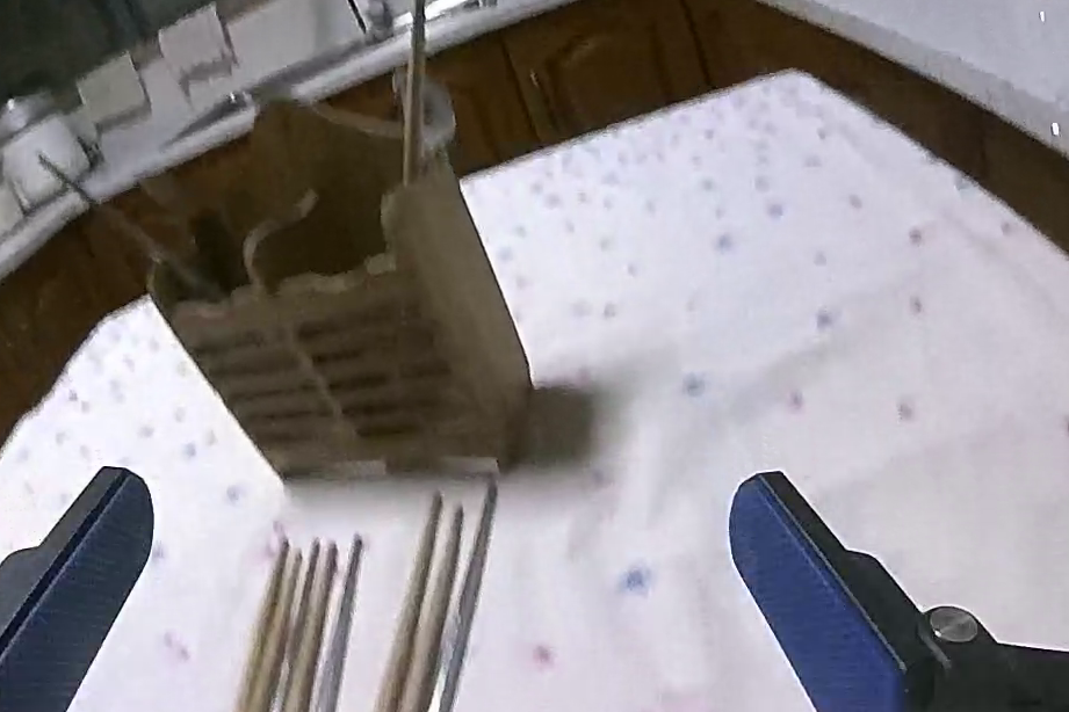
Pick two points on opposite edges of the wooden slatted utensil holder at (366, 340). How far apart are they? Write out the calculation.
Physical span: about 17.2 cm
Opposite edges: (257, 119), (396, 467)
Span in pixels = sqrt((396 - 257)^2 + (467 - 119)^2) = 375 px
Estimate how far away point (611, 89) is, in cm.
122.4
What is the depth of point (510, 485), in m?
0.292
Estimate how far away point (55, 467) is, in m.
0.461
